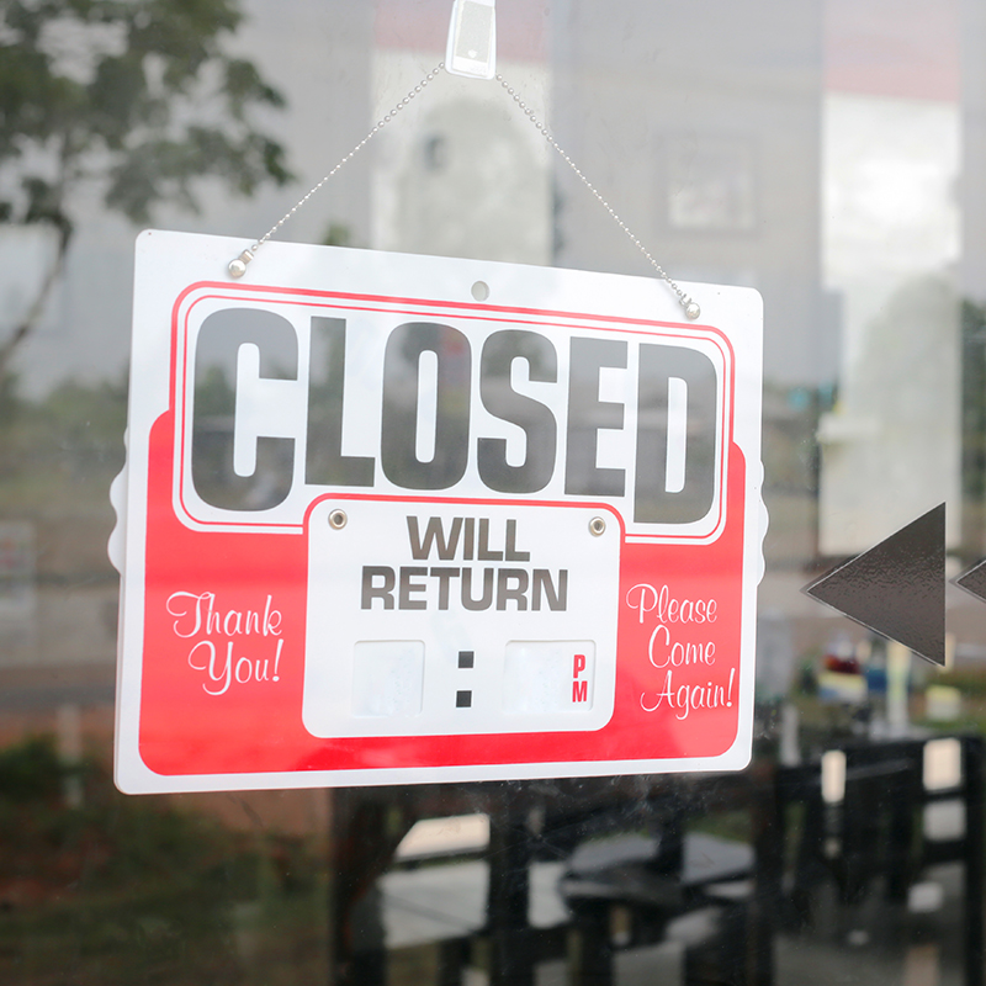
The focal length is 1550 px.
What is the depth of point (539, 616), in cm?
68.9
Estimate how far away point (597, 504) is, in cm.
69.6
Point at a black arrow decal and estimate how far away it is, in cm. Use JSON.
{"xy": [897, 587], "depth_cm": 74.9}
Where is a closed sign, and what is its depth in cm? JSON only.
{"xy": [431, 523], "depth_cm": 67.6}
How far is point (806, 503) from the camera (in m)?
0.737
